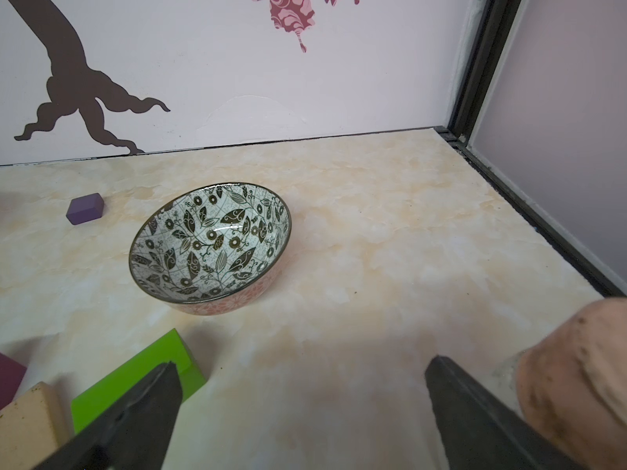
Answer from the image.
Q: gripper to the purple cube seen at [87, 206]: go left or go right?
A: Left.
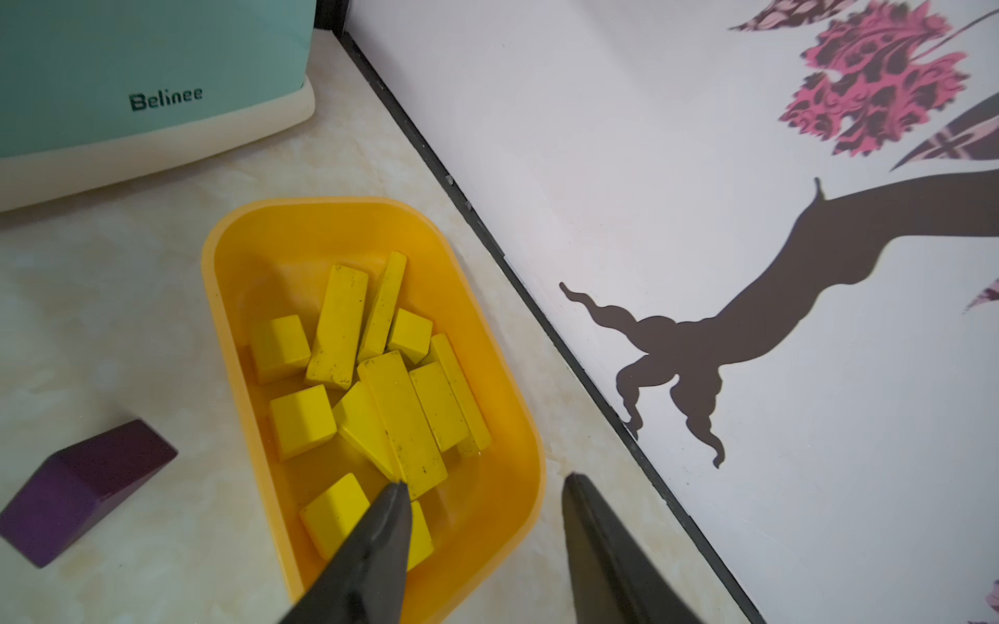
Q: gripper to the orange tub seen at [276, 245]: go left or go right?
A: Left.
